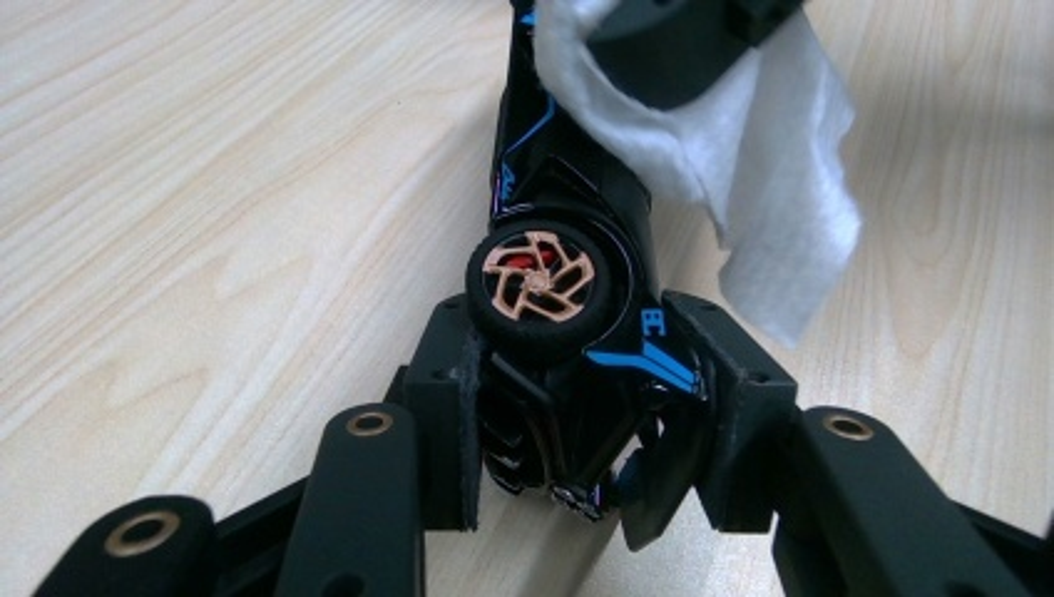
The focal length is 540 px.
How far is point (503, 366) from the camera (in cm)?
8.0
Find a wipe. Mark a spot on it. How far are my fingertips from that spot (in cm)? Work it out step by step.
Where the fingertips would meet: at (573, 334), depth: about 11.4 cm
Wipe: at (734, 155), depth: about 9.6 cm
Ahead = object depth - fingertip depth = 9.6 - 11.4 = -1.8 cm
Right of the fingertips: about 2.7 cm
Down from the fingertips: about -3.3 cm
Distance = sqrt(ahead^2 + right^2 + down^2) = sqrt((-1.8)^2 + 2.7^2 + (-3.3)^2) = 4.6 cm
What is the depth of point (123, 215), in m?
0.164
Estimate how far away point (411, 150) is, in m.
0.186
